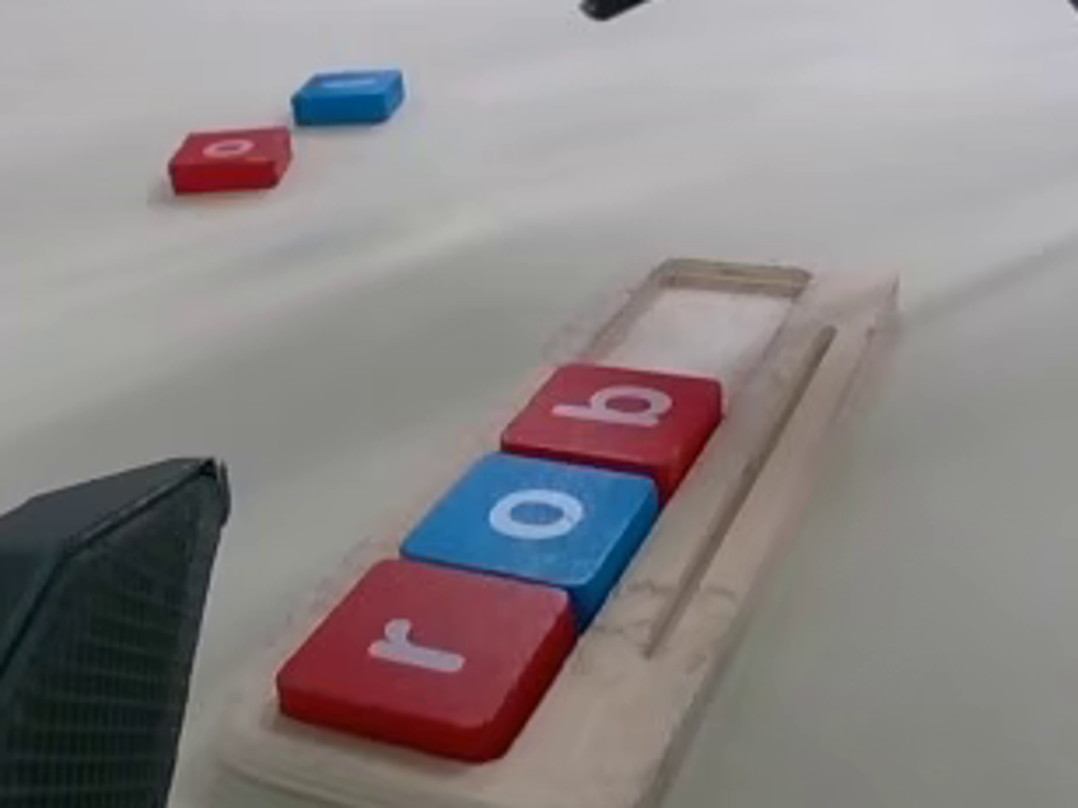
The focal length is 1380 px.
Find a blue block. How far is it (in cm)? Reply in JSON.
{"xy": [530, 519], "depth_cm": 21.8}
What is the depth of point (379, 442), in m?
0.270
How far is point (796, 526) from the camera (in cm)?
23.2
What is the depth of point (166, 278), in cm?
35.4
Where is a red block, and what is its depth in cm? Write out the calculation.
Pixel: (435, 659)
Opposite edges: (314, 636), (548, 683)
Span in pixels = √((548 − 314)² + (683 − 636)²) = 239 px
True span ≈ 3.5 cm
Depth = focal length × true span ÷ span in pixels = 1380 × 3.5 ÷ 239 = 20.2 cm
